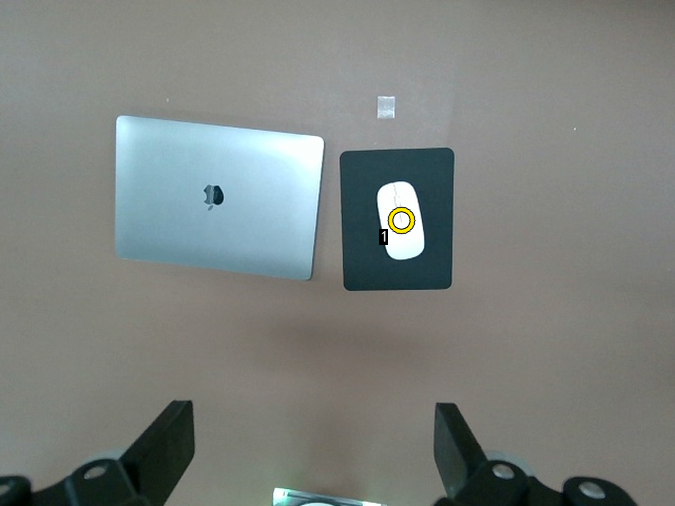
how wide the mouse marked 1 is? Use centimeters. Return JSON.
{"result_cm": 6.1}

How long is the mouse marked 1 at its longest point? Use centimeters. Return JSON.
{"result_cm": 11.2}

